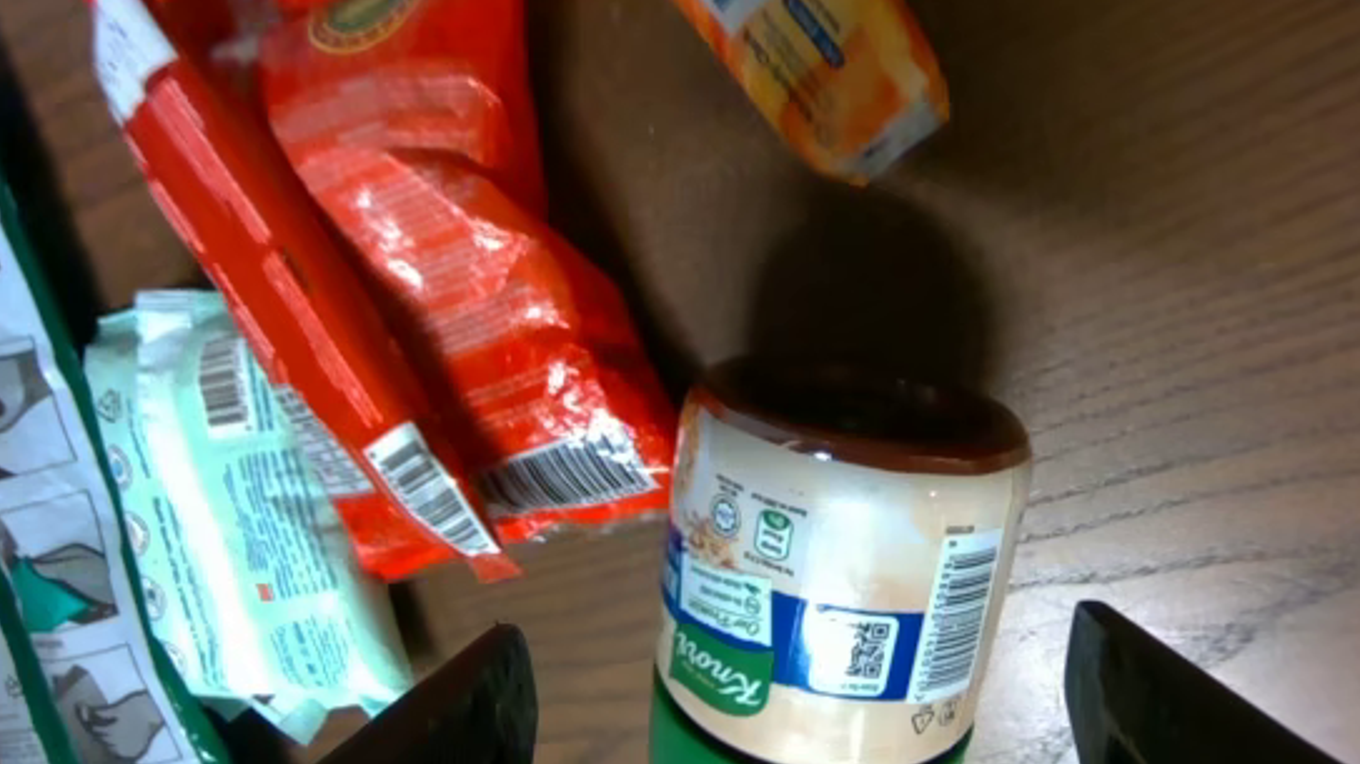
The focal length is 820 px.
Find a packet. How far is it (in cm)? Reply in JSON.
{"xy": [274, 629], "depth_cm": 22.1}
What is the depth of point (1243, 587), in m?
0.177
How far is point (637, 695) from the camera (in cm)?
22.4
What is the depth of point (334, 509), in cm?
21.6
